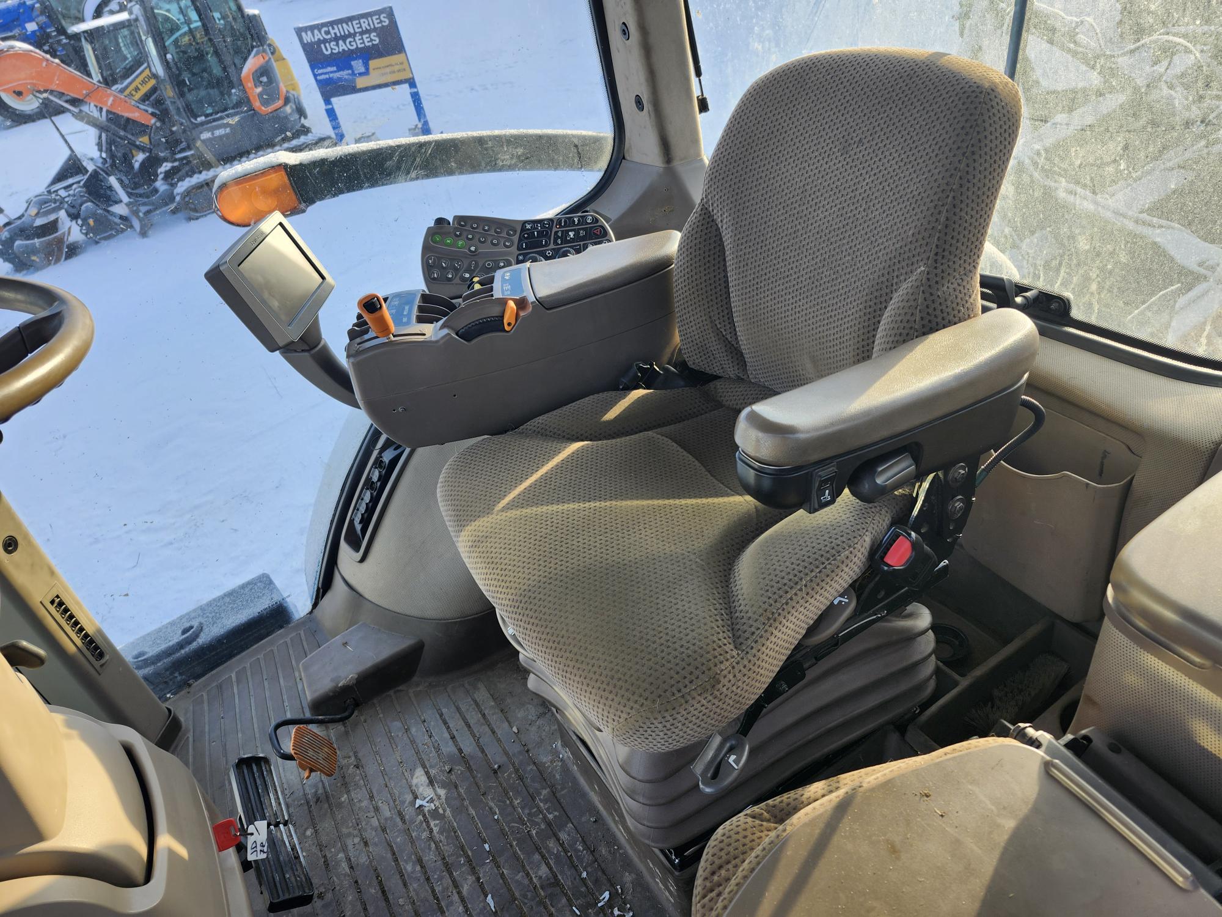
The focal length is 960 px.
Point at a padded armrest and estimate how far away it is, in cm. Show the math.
Location: (891, 392)
Opposite edges: (742, 449), (1037, 336)
Apparent size = √((1037 - 742)² + (449 - 336)²) = 316 px
True size ≈ 34.2 cm
Distance = focal length · true size / apparent size = 960 · 34.2 / 316 = 103.9 cm
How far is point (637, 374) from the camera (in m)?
1.609
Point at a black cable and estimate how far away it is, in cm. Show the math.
Location: (1017, 439)
Opposite edges: (976, 485), (1041, 405)
Apparent size = √((1041 - 976)² + (485 - 405)²) = 103 px
True size ≈ 13.6 cm
Distance = focal length · true size / apparent size = 960 · 13.6 / 103 = 126.8 cm
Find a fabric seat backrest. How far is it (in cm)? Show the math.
Location: (843, 211)
Opposite edges: (696, 368), (982, 65)
Apparent size = √((982 - 696)² + (368 - 65)²) = 417 px
True size ≈ 54.9 cm
Distance = focal length · true size / apparent size = 960 · 54.9 / 417 = 126.4 cm
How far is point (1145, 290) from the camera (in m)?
1.341
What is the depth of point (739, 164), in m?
1.370
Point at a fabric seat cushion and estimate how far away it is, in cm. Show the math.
Location: (647, 556)
Opposite edges: (446, 472), (809, 622)
Apparent size = √((809 - 446)² + (622 - 472)²) = 393 px
True size ≈ 47.9 cm
Distance = focal length · true size / apparent size = 960 · 47.9 / 393 = 117.0 cm
